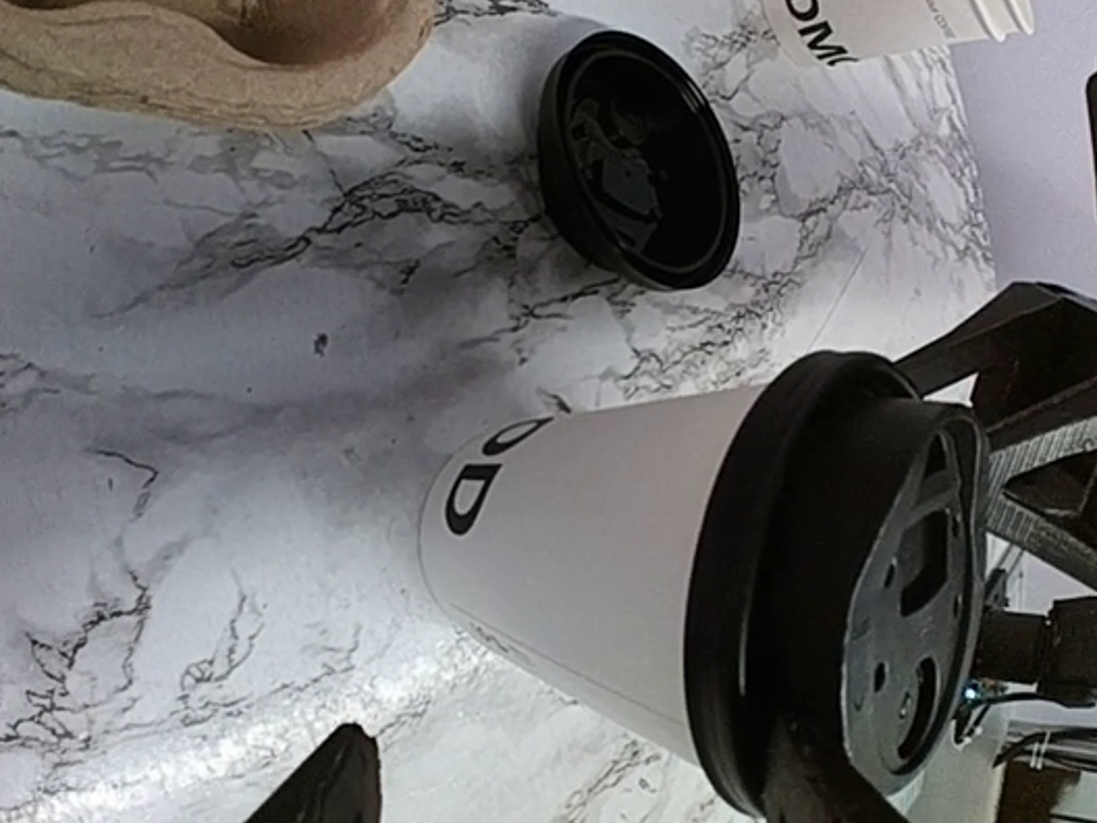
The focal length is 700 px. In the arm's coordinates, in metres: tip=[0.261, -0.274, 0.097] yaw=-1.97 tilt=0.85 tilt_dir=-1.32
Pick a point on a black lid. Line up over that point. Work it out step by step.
Black lid: at (640, 190)
Where the gripper would land: (325, 623)
Gap right in the image ≈ 0.110 m
Gap up in the image ≈ 0.127 m
Image right, in the arm's axes = (cos(yaw), sin(yaw)) = (cos(-1.97), sin(-1.97)) = (-0.389, -0.921)
Image up, in the arm's axes = (-sin(yaw), cos(yaw)) = (0.921, -0.389)
Move = gap right · image right + gap up · image up = 0.110 · (-0.389, -0.921) + 0.127 · (0.921, -0.389) = (0.074, -0.151) m
New position = tip + move = (0.261, -0.274) + (0.074, -0.151) = (0.335, -0.425) m
Length of the move = √(0.074² + (-0.151)²) = 0.168 m
Lined up before the move (within 0.02 m)? 0.168 ≥ 0.02, so no
